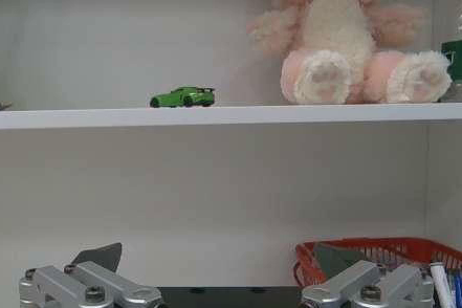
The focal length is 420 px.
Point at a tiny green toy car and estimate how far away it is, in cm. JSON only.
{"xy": [182, 96], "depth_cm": 47.1}
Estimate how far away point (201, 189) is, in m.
0.692
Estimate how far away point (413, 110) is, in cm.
45.7
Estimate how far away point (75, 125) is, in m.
0.429
